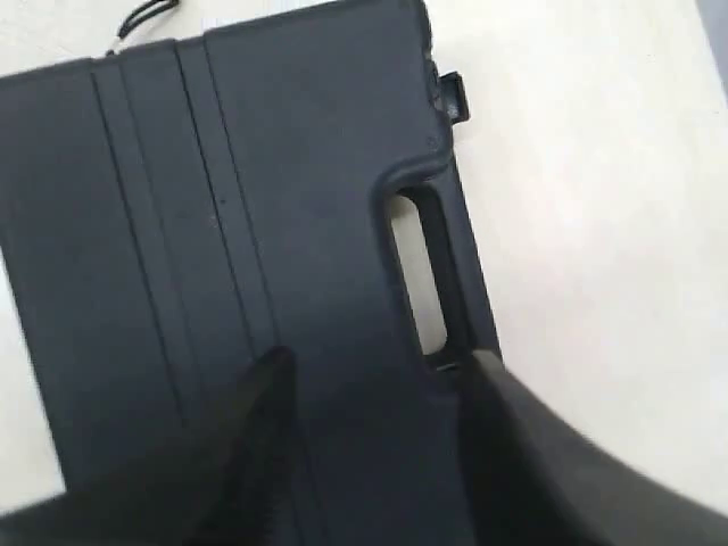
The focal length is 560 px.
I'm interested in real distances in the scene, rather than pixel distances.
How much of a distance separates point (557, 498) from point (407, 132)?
0.209m

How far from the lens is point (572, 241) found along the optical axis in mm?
369

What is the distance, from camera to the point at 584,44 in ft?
1.217

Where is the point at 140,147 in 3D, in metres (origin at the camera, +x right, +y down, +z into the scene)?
(-0.100, -0.046, 0.253)

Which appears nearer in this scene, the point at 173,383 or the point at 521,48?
the point at 173,383

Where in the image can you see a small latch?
(452, 96)

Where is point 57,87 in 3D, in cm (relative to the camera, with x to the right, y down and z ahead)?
(-13.5, -7.2, 25.1)

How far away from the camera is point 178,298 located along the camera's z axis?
0.257 metres

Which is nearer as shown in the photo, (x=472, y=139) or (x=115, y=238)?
(x=115, y=238)

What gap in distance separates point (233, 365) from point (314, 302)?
0.153ft

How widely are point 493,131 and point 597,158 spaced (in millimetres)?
75

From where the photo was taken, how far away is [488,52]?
358 mm

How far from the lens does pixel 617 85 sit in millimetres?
375

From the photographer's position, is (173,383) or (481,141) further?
(481,141)

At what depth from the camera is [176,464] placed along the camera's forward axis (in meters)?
0.071

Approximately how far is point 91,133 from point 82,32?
0.313 feet

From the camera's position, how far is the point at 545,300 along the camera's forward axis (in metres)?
0.365

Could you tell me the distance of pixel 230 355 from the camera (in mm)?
256
